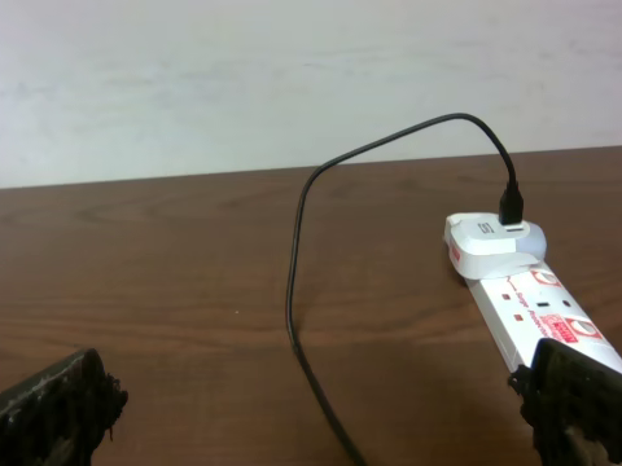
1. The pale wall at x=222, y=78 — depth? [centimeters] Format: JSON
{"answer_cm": 55.4}
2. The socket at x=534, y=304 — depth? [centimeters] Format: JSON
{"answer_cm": 30.6}
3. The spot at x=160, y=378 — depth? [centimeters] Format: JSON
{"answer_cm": 30.8}
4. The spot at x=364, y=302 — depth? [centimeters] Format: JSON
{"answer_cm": 36.0}
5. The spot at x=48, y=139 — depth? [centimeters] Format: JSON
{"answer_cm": 60.4}
